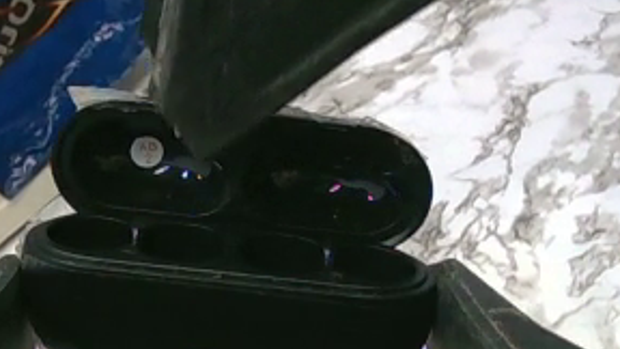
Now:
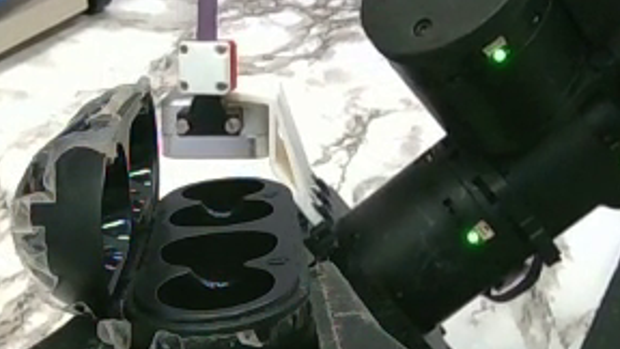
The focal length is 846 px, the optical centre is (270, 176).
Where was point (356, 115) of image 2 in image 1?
[512, 96]
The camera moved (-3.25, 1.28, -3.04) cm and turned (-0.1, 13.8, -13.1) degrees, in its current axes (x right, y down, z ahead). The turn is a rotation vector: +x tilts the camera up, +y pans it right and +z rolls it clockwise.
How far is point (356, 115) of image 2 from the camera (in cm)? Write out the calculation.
Match in image 1: (512, 96)
Lens distortion: small
With the camera's turn undone = (512, 96) rotated by (0.1, -13.8, 13.1) degrees = (315, 130)
Parallax in x = 315 - 356 = -41 px
Pixels from centre = 315 - 270 = 45 px
Depth = (focal length * move right - pixels from centre * move ahead) / parallax = (846 * (-3.25) - 45 * (-3.04)) / (-41) = (-2749.5 - (-136.8)) / (-41) = -2612.7 / (-41) = 63.7 cm
